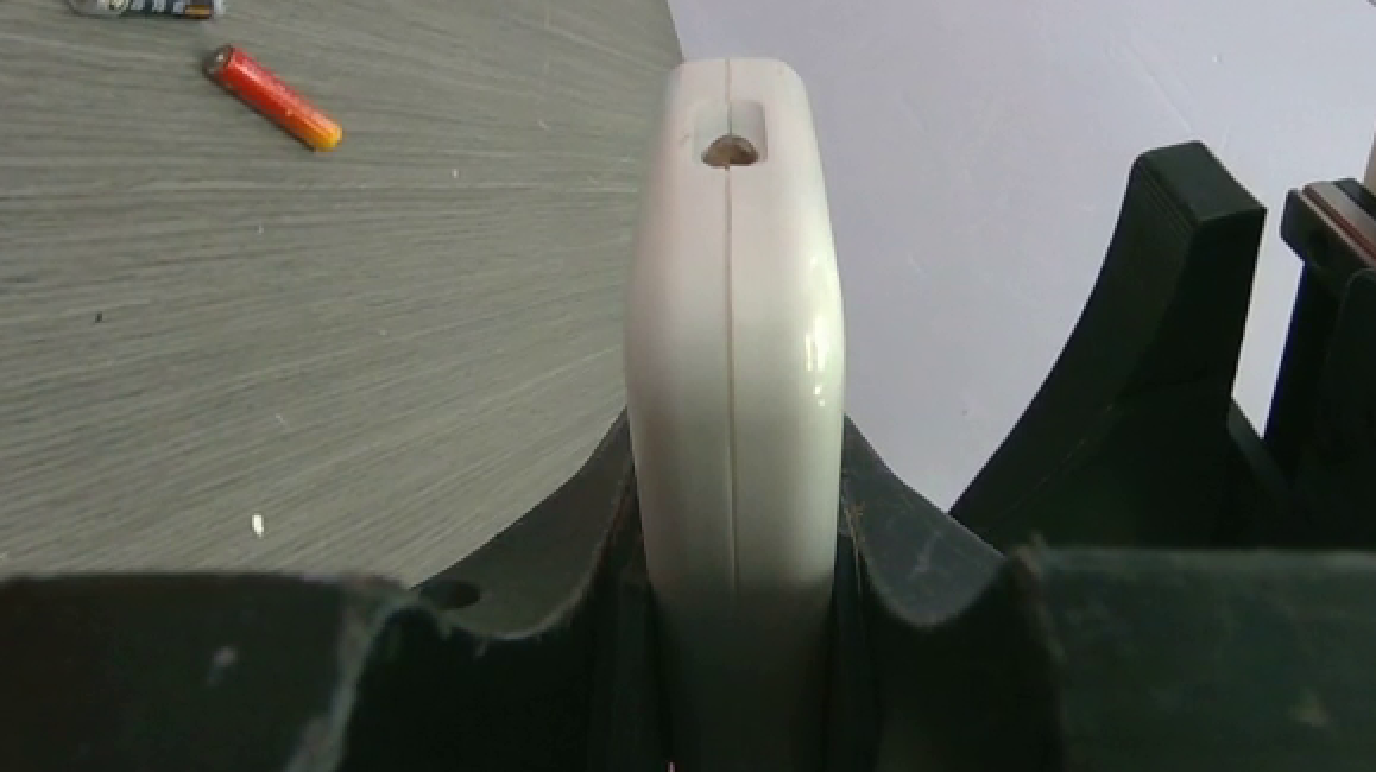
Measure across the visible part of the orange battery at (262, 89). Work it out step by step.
Physical size ≈ 4.2 cm
Opposite edges: (213, 54), (336, 143)
Apparent size = sqrt((336 - 213)^2 + (143 - 54)^2) = 152 px
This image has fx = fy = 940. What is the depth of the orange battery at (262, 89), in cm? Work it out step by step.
Depth = focal length * physical size / apparent size = 940 * 4.2 / 152 = 26.0 cm
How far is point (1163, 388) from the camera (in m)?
0.144
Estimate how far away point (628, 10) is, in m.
0.631
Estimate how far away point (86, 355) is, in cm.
20.6
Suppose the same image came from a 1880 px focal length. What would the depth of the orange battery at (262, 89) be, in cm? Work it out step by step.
Depth = focal length * physical size / apparent size = 1880 * 4.2 / 152 = 51.9 cm
